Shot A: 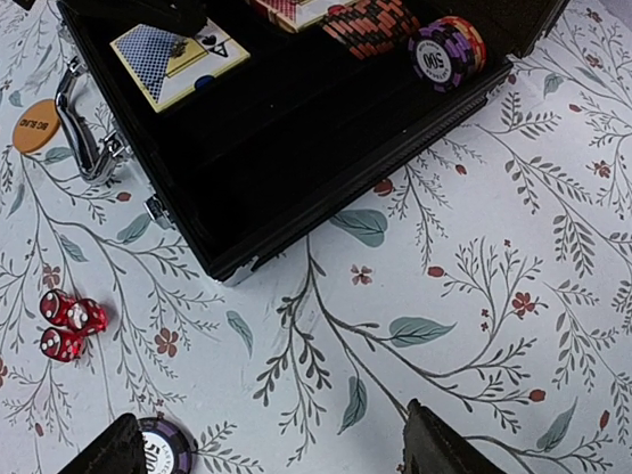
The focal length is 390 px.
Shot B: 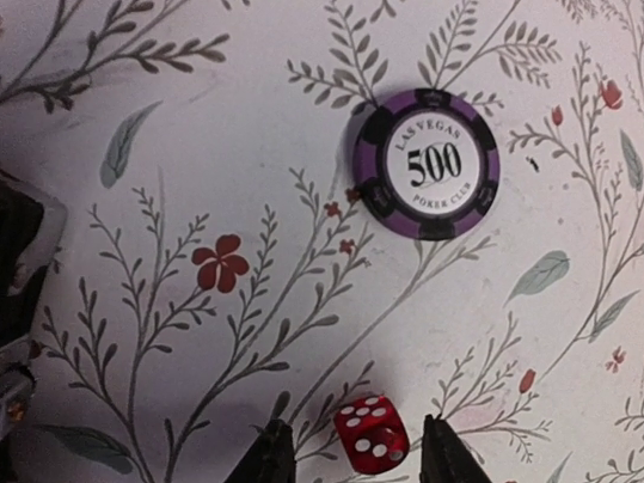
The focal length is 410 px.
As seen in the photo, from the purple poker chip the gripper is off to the left.
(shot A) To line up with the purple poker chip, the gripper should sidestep left.
